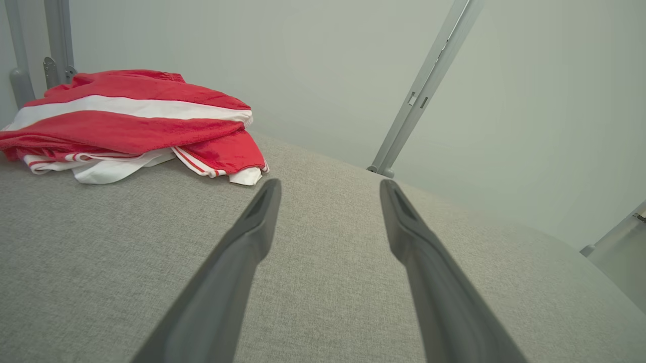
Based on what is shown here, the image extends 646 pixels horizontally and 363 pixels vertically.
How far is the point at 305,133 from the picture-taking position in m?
0.685

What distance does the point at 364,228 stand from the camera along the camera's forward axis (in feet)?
1.026

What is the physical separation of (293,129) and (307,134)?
1.50 inches

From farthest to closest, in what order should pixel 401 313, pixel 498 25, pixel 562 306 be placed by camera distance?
pixel 498 25, pixel 562 306, pixel 401 313

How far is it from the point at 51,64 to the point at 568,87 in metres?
1.348

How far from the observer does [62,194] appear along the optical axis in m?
0.213

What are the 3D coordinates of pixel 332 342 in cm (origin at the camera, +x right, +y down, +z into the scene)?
(0.8, 13.3, 19.2)

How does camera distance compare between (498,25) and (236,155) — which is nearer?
(236,155)

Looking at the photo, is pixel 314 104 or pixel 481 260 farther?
pixel 314 104

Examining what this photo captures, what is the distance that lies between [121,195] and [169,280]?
10.7 centimetres

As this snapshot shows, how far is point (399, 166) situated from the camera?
2.405 ft

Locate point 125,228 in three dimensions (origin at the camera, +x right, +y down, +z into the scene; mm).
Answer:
(-169, 47, 207)

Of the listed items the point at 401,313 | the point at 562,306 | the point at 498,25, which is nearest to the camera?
the point at 401,313

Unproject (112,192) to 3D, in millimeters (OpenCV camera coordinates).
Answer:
(-203, 18, 232)

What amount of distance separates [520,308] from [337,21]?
0.603m

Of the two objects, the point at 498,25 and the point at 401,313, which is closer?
the point at 401,313

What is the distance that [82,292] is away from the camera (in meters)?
0.161

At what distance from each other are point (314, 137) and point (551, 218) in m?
0.845

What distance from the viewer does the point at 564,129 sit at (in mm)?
657

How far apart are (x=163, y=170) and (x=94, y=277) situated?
0.434ft

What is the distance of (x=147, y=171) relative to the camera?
26.7 cm

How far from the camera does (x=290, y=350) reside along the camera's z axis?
17.9 cm

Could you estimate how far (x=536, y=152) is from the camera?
69.2 centimetres
